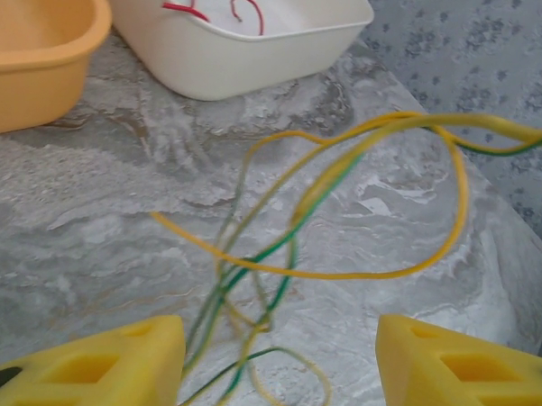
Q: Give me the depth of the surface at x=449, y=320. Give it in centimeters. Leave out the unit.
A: 29.8
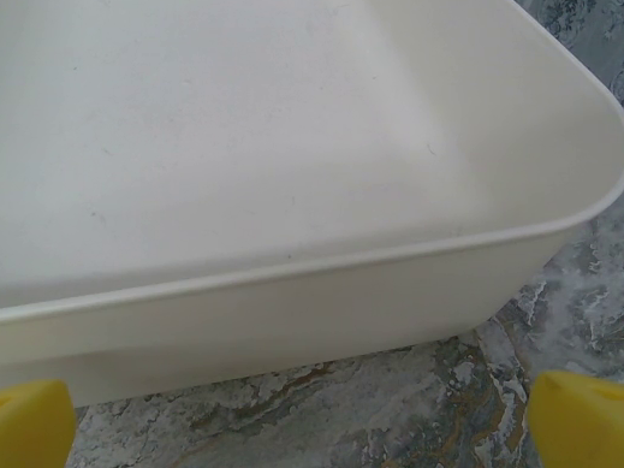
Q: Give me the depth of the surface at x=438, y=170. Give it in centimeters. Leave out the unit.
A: 22.0
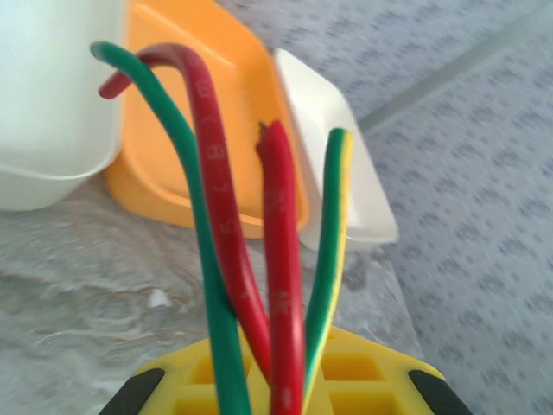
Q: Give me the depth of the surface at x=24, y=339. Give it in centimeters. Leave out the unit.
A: 23.0
